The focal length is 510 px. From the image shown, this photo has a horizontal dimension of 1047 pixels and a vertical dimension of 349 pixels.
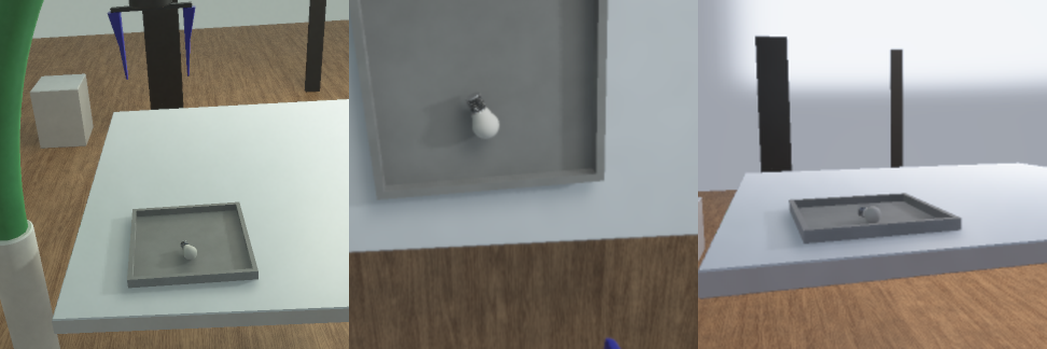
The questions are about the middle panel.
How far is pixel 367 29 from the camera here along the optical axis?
40.2 centimetres

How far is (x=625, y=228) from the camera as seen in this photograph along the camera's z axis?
0.523 m

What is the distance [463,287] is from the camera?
1.260 meters

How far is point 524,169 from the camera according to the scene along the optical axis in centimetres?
47.7

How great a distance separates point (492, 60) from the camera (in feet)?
1.411

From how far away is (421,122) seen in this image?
1.452 ft
